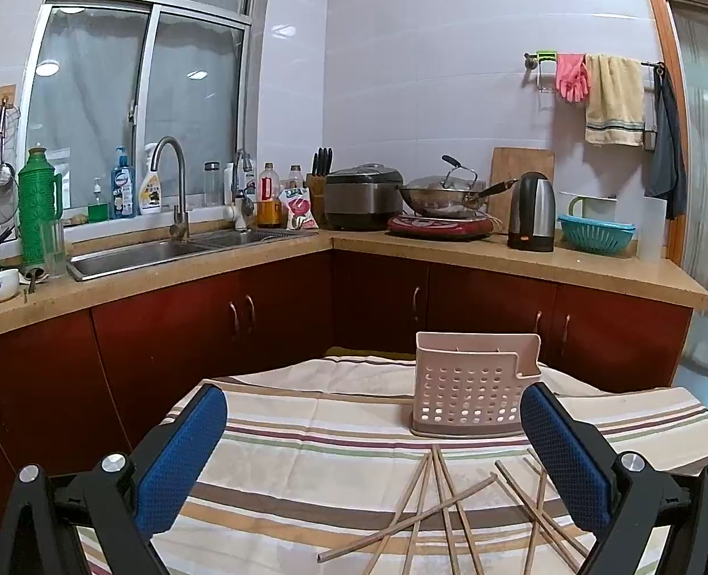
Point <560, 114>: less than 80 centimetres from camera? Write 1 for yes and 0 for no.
0

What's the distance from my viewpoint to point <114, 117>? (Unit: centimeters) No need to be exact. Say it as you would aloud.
one hundred seven centimetres

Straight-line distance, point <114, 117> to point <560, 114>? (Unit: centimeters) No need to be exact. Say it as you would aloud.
one hundred seventy-seven centimetres

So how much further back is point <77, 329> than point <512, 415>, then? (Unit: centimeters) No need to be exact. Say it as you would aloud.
eleven centimetres

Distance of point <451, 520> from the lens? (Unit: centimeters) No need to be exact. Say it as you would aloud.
thirty-three centimetres

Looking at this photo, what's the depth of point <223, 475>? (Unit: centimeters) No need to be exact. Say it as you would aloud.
thirty-nine centimetres

